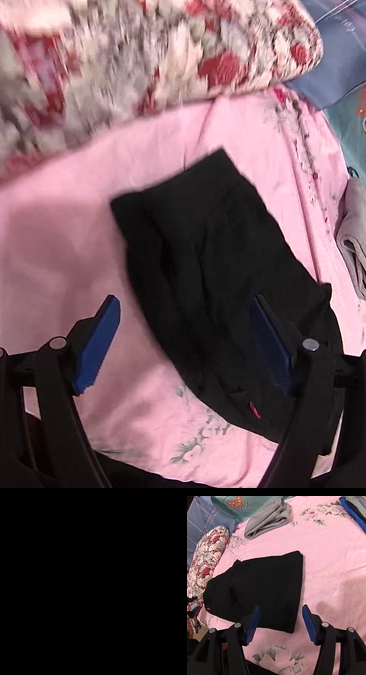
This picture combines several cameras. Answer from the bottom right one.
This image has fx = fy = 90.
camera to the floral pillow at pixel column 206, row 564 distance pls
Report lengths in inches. About 20 inches.
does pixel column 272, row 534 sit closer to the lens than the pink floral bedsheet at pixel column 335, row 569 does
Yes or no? No
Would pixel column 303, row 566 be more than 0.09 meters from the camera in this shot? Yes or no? Yes
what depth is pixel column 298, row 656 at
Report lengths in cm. It's 11 centimeters away.
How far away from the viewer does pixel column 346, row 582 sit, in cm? 14 centimeters, roughly.
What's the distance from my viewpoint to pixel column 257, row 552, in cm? 35 centimeters from the camera.
